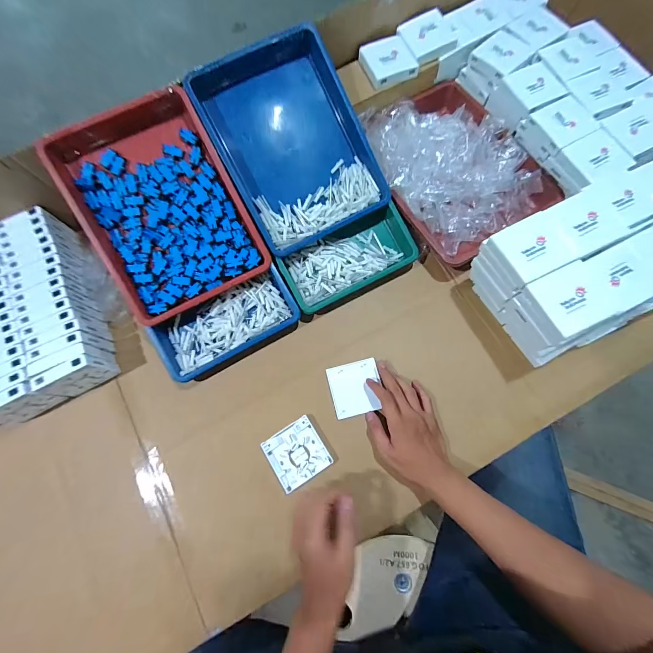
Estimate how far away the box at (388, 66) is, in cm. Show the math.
Endpoints: (364, 71), (411, 52)
True span ≈ 9.4 cm
Span in the image = sqrt((411 - 364)^2 + (71 - 52)^2) = 51 px
Focal length ≈ 330 px
Depth = focal length * true span / span in the image = 330 * 9.4 / 51 = 60.8 cm
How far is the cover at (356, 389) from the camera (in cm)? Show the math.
Endpoints: (349, 363), (362, 415)
True span ≈ 9.0 cm
Span in the image = sqrt((362 - 349)^2 + (415 - 363)^2) = 54 px
Depth = focal length * true span / span in the image = 330 * 9.0 / 54 = 55.0 cm
